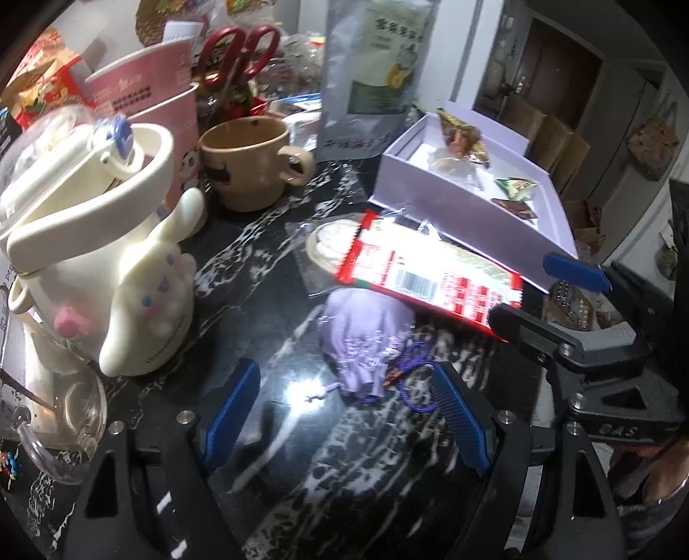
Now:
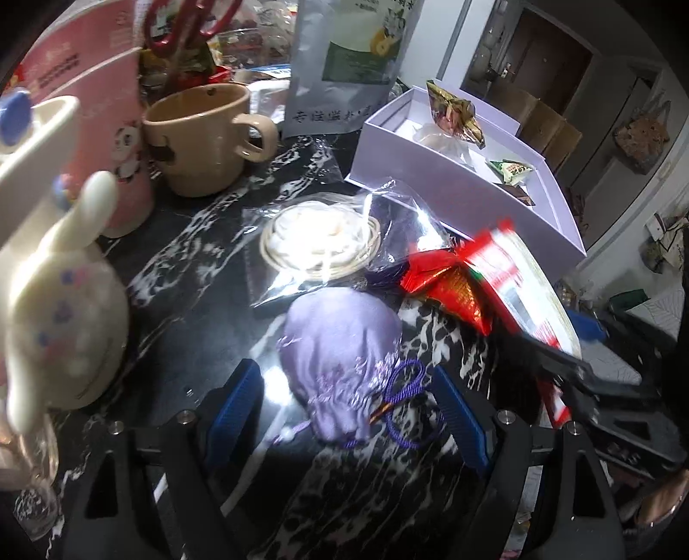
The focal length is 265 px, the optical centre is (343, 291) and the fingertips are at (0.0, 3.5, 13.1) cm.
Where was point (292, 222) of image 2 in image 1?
[333, 234]
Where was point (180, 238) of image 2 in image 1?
[233, 244]
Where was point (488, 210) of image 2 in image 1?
[490, 225]
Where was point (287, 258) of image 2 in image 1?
[334, 261]
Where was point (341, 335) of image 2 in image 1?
[365, 313]
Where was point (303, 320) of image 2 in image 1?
[338, 304]
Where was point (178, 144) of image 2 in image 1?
[233, 168]
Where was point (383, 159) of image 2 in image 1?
[399, 184]
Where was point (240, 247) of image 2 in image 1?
[286, 253]
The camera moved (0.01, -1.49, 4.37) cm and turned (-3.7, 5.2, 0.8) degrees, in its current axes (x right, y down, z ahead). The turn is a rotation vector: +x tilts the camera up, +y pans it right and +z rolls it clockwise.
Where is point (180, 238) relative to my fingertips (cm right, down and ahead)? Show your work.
In image 1: (233, 244)
Lens distortion: too large to triangulate
Estimated depth ~ 15.9 cm
Right of the camera ~ -11.5 cm
Down from the camera ~ -3.8 cm
Offset = (right, down, depth) - fingertips = (-11.5, -3.8, 15.9) - (0.0, 3.5, 13.1) = (-11.5, -7.3, 2.8) cm
Between the fingers? no
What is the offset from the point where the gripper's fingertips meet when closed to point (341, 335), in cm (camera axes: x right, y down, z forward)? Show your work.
In image 1: (365, 313)
Lens distortion: small
Without the rotation = (365, 313) rotated by (3.7, -5.2, -0.8) degrees = (341, 296)
Shift in y = 296 - 335 = -39 px
Pixels from centre = 296 - 291 = 5 px
Depth = (focal length * move down - pixels from centre * move ahead) / shift = (265 * (-1.49) - 5 * 4.37) / (-39) = (-394.85 - 21.85) / (-39) = -416.7 / (-39) = 10.7 cm
Right of the camera = (x - centre x) * depth / focal length = (341 - 343) * 10.7 / 265 = -0.1 cm
Down from the camera = (y - centre y) * depth / focal length = (335 - 291) * 10.7 / 265 = 1.8 cm
Offset = (right, down, depth) - fingertips = (-0.1, 1.8, 10.7) - (0.0, 3.5, 13.1) = (-0.1, -1.7, -2.4) cm
Between the fingers? no
